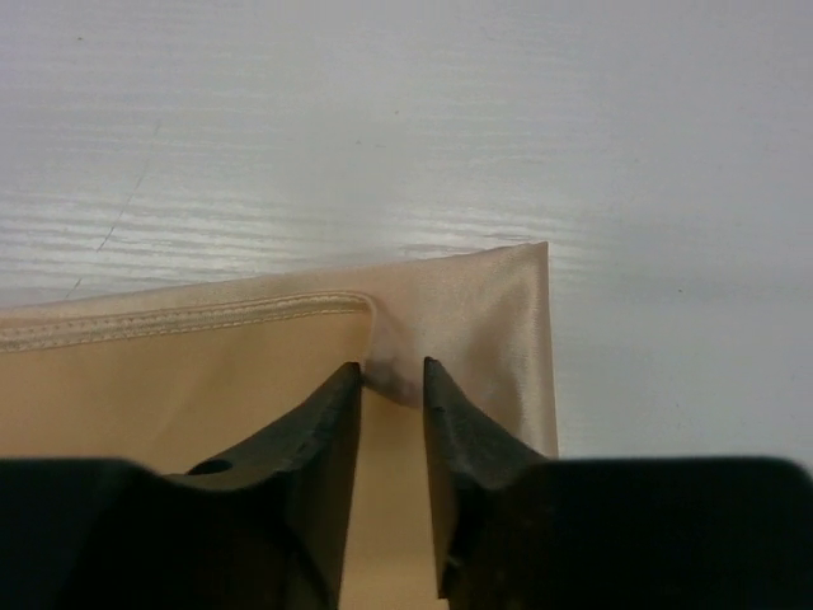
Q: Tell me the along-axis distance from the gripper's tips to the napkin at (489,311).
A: 32 millimeters
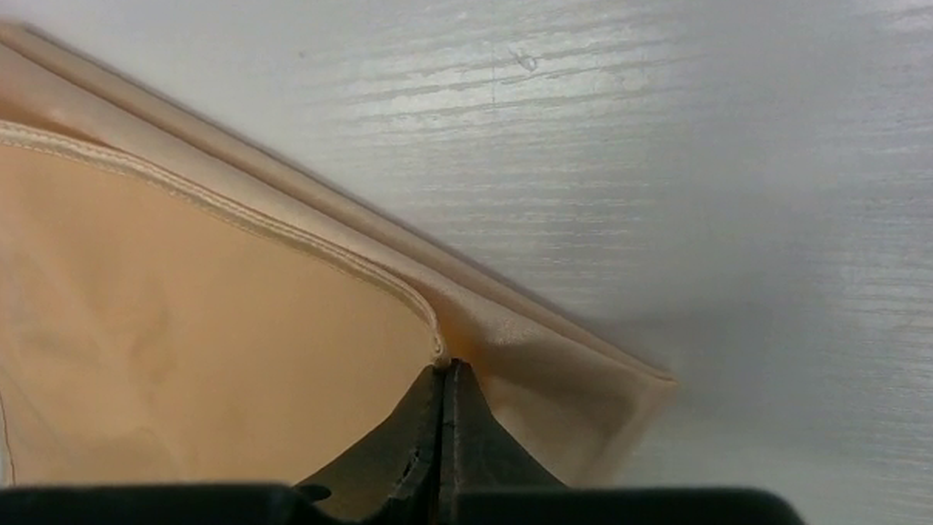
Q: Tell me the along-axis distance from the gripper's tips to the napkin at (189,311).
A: 46 millimeters
